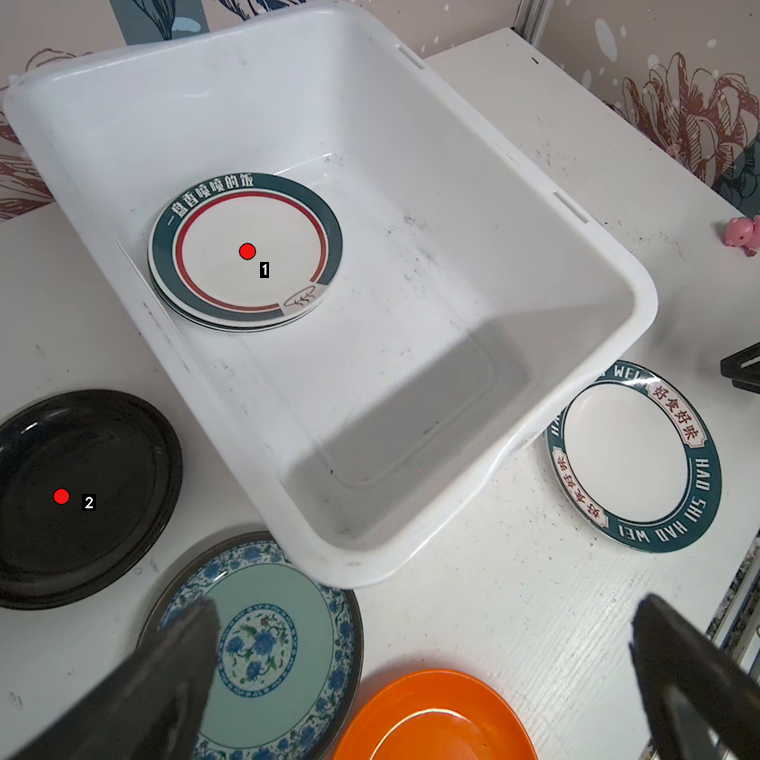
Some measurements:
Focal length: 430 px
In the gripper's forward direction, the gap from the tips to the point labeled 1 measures 383 mm.
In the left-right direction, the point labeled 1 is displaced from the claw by 175 mm to the left.
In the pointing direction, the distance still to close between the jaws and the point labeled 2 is 191 mm.
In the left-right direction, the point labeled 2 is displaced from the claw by 271 mm to the left.
